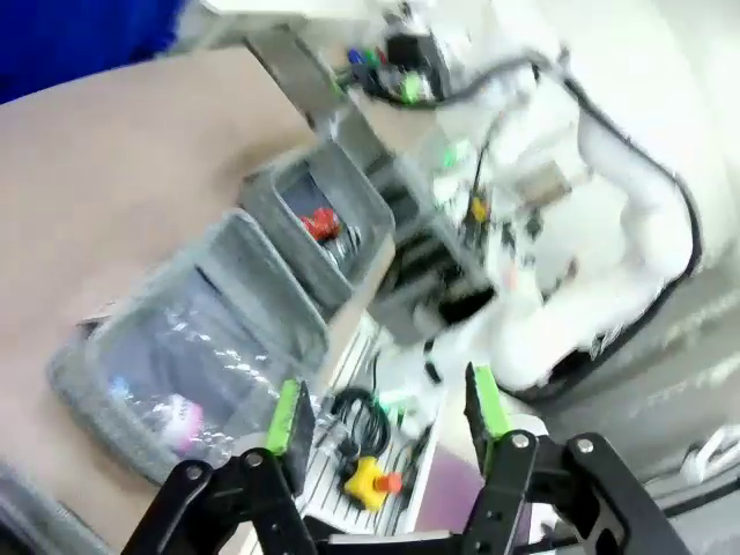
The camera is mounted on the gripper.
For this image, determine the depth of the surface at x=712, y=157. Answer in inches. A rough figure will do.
about 89 inches

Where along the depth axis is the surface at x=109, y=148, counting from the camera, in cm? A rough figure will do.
about 47 centimetres

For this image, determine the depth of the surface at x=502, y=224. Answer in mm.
about 2242 millimetres

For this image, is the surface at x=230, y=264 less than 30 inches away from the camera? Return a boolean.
true

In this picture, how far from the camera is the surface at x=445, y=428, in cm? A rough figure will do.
about 102 centimetres

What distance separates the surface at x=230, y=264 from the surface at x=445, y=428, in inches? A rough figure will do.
about 29 inches

